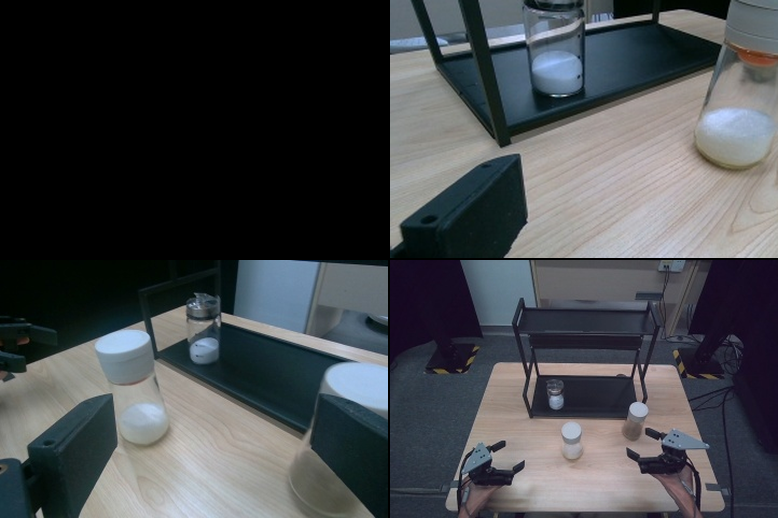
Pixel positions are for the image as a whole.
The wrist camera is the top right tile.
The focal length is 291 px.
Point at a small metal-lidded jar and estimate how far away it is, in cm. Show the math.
Location: (555, 47)
Edge pixels: (527, 42), (583, 42)
Size in pixels = 583 − 527 = 56 px
Actual size ≈ 5.7 cm
Distance from the camera = focal length × actual size / size in pixels = 291 × 5.7 / 56 = 29.6 cm
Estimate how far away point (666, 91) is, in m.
0.369
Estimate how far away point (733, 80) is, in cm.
21.4
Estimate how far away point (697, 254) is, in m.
0.180
